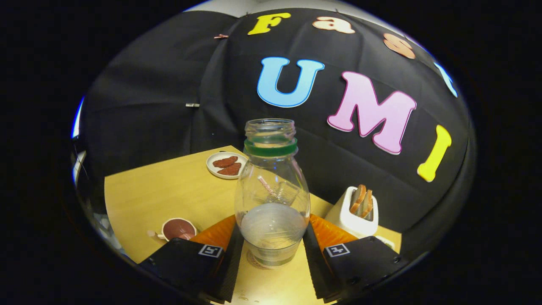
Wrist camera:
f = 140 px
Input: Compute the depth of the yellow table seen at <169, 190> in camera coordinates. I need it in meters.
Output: 0.379 m
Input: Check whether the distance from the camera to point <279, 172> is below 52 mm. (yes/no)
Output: no
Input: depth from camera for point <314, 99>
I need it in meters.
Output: 0.519 m
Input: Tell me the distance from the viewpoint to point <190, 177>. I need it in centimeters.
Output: 48.0 cm
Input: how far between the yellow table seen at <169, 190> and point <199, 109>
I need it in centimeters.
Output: 75.4 cm
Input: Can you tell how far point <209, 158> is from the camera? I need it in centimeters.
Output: 59.7 cm
